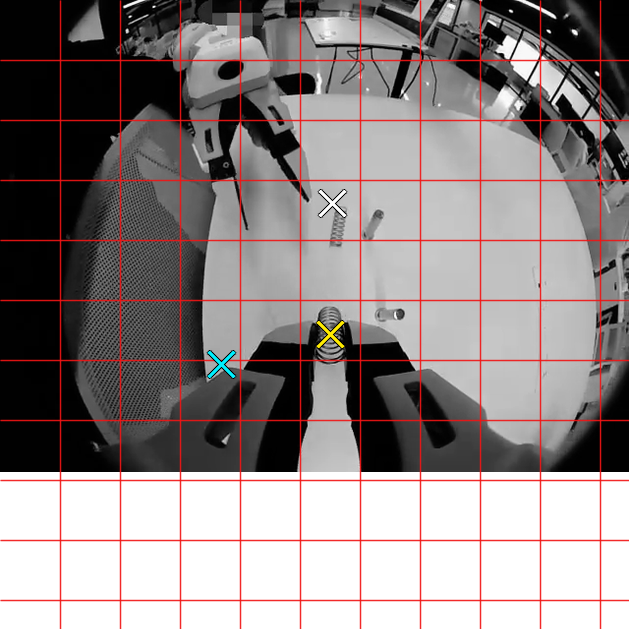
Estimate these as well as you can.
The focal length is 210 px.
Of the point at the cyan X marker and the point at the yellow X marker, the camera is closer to the point at the yellow X marker.
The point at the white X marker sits 0.290m from the camera.
